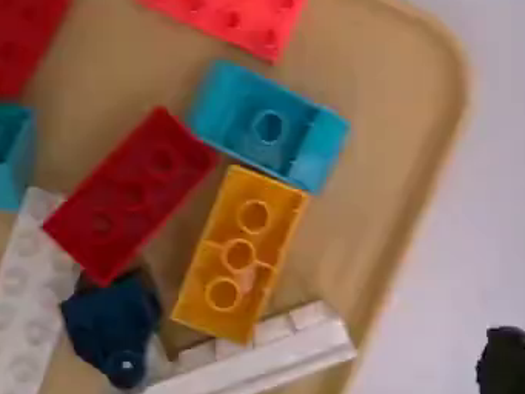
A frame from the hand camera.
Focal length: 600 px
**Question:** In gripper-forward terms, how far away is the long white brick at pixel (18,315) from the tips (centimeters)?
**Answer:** 12.1 cm or so.

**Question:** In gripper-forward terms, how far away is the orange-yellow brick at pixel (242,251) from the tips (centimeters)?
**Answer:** 12.2 cm or so.

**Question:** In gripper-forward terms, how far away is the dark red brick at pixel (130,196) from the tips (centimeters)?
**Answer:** 12.5 cm or so.

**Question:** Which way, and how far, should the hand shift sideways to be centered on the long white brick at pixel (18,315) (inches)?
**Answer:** It's 3.0 in left.

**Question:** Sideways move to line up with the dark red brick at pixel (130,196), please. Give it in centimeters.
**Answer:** Estimate: 2.8 cm left.

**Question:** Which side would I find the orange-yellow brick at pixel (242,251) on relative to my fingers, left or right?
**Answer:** Right, I think.

